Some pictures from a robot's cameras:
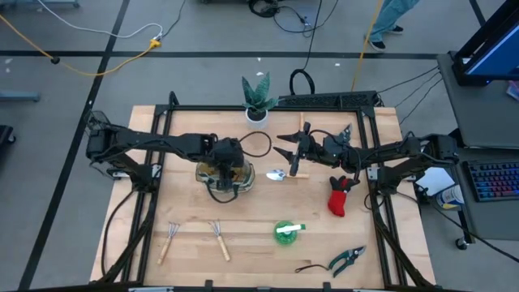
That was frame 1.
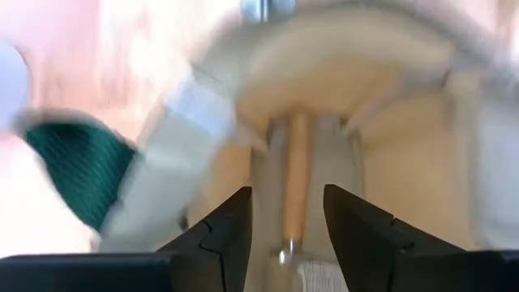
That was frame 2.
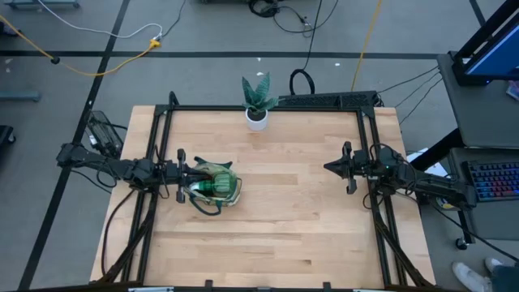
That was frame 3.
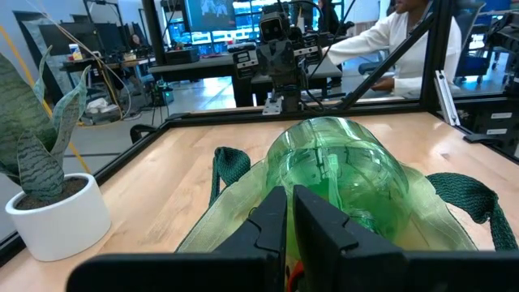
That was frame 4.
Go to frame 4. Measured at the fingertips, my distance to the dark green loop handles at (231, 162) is 0.07 meters.
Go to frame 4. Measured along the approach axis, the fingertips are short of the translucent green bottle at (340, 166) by 0.02 meters.
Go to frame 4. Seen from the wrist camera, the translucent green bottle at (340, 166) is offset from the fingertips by 0.03 meters right.
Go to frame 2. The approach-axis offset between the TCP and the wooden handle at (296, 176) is 0.09 meters.
